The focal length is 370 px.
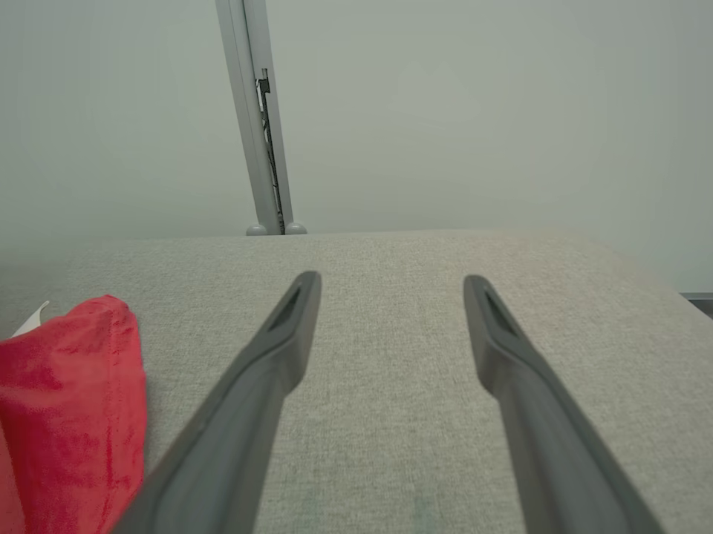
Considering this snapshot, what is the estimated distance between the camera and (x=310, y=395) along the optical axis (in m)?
0.205

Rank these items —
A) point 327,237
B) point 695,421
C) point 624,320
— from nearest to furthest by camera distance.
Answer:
point 695,421 < point 624,320 < point 327,237

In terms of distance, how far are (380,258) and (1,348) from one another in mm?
257

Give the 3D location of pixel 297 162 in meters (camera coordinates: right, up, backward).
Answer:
(-0.099, 0.179, -0.626)

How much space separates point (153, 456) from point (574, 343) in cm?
25.3

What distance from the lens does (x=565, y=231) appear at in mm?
385

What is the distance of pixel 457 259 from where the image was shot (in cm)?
33.1

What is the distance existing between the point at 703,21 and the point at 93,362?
0.843 m

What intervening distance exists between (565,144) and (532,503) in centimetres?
67.2

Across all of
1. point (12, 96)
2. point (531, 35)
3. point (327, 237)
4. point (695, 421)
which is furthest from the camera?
point (12, 96)

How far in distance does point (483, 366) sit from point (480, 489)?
0.364ft

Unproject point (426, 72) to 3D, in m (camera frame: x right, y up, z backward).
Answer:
(0.107, 0.300, -0.544)

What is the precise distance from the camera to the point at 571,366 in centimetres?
21.6

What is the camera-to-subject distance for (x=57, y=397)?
0.194 metres

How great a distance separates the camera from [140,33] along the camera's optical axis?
20.94 inches

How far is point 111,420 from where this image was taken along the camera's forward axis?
189 millimetres

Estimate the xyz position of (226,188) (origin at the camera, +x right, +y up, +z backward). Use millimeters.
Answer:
(-222, 136, -652)

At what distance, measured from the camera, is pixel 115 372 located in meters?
0.214

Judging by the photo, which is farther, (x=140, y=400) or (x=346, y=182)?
(x=346, y=182)

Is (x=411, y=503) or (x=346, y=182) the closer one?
(x=411, y=503)

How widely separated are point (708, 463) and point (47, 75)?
2.773 feet

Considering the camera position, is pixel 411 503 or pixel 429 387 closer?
pixel 411 503

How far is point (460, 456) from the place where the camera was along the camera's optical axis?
172mm
